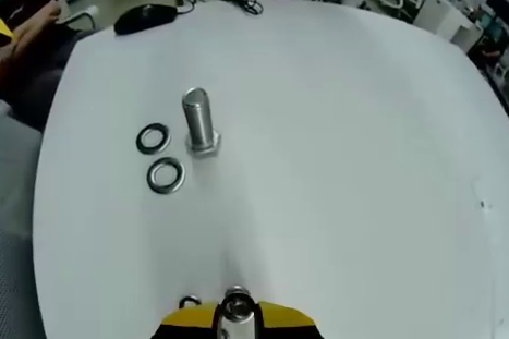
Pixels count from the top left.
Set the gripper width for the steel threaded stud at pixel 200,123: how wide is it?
20 mm.
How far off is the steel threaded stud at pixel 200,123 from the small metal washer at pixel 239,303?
128 mm.
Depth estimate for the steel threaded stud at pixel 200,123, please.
168 mm.
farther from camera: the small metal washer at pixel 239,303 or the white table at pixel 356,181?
The white table.
